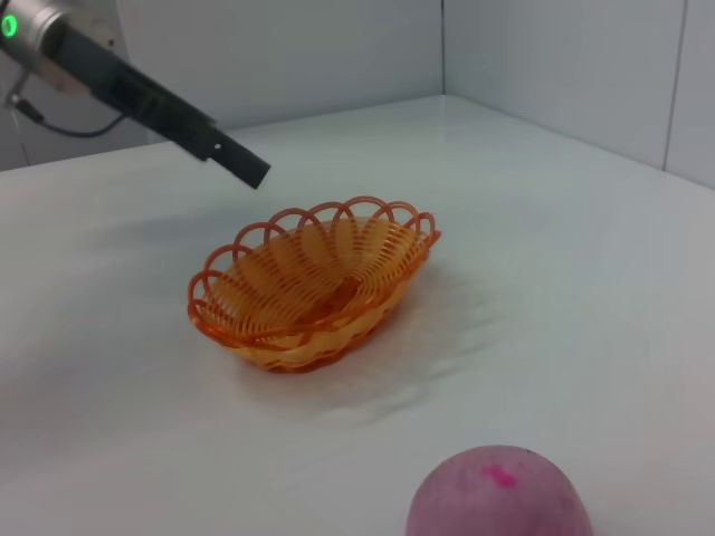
What's the distance to the point at column 392, row 457 from the camera position?
A. 18 in
B. 12 in
-> B
From where this photo was taken, how far away is the point at column 289, row 461?
A. 25 in
B. 50 in
C. 6 in
D. 12 in
-> D
In this picture, how far from the camera is the point at column 506, row 279?
A. 11 in
B. 18 in
-> B
Is the point at column 429, row 381 nearer to the camera than the point at column 269, row 216, or the other way round?
A. the point at column 429, row 381
B. the point at column 269, row 216
-> A
Out of the point at column 223, row 256 and the point at column 239, row 380, which one is the farther away?
A. the point at column 239, row 380
B. the point at column 223, row 256
-> B
